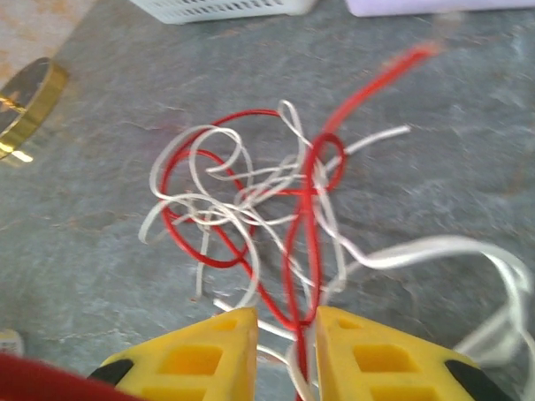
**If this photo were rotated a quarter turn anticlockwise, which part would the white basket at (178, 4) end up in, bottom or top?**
Bottom

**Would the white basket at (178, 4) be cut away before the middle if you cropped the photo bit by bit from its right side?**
No

